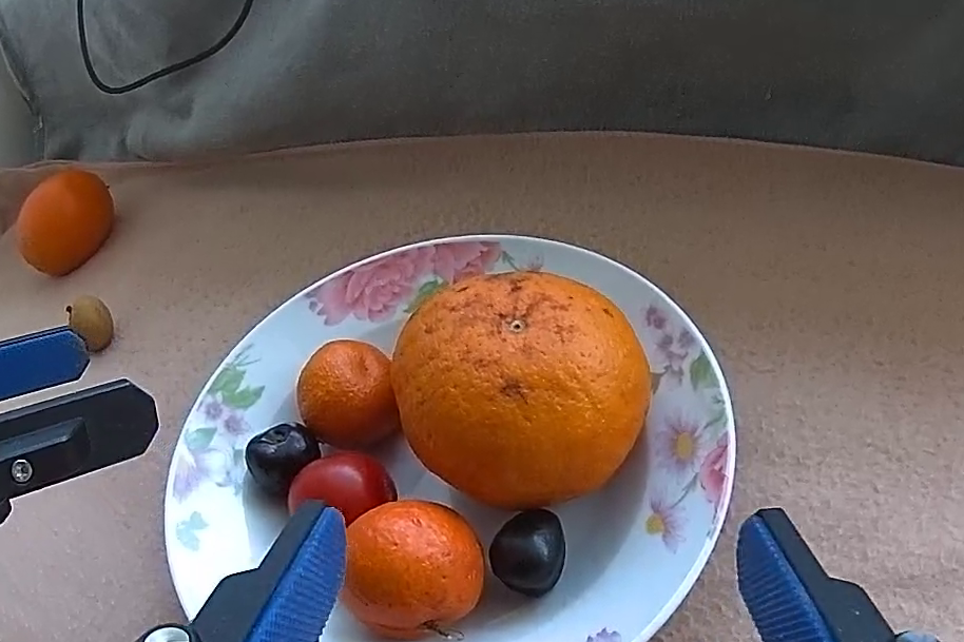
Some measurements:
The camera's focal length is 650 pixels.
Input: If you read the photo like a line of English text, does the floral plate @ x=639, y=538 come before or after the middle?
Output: After.
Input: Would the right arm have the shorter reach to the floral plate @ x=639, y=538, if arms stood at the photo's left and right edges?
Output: Yes.
